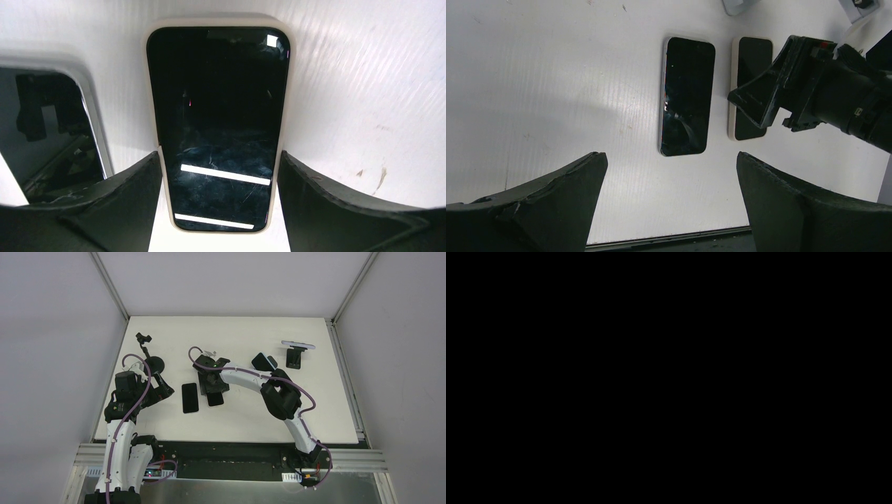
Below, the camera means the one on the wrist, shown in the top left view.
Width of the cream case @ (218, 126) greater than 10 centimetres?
No.
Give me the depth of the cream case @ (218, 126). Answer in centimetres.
12.8
